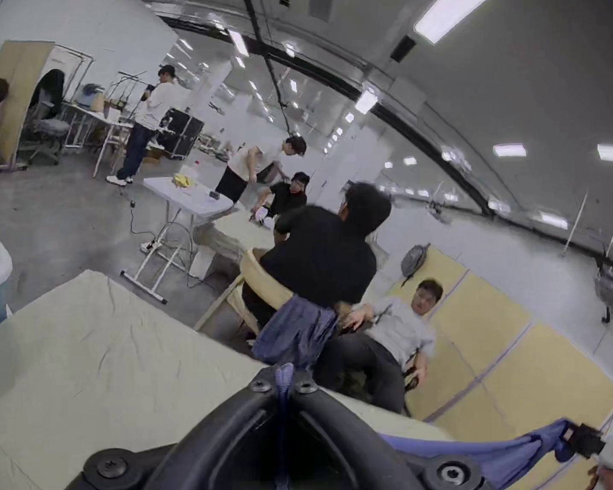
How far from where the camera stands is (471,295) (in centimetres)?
194.4

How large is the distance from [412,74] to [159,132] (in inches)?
252.71

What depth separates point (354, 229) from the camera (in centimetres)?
104.0

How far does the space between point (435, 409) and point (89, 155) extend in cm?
539.3

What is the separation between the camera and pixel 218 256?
1971mm

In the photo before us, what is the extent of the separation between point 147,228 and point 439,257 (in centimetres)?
327.9

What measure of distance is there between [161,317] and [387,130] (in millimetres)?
6656

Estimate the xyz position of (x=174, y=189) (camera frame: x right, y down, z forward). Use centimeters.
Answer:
(-77.8, -34.7, 128.8)

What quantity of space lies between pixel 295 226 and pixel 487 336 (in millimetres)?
1765

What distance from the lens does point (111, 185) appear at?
7.588ft

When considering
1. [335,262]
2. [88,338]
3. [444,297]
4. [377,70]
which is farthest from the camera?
[377,70]

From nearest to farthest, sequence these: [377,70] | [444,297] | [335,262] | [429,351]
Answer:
[335,262] < [429,351] < [444,297] < [377,70]

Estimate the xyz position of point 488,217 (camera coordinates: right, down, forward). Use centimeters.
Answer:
(588.6, -98.2, 647.9)

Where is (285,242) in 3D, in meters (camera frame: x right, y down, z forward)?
(-0.090, -0.011, 1.051)

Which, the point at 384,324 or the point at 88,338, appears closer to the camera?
the point at 88,338

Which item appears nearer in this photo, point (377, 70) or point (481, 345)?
point (481, 345)

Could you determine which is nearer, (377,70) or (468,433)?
(468,433)

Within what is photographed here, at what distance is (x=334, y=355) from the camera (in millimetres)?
1164

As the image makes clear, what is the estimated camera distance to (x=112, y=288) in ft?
2.186

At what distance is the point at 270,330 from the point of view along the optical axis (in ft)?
3.061

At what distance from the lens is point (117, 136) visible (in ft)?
7.894

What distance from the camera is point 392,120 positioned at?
524.4 cm

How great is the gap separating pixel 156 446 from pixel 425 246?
3.328 metres
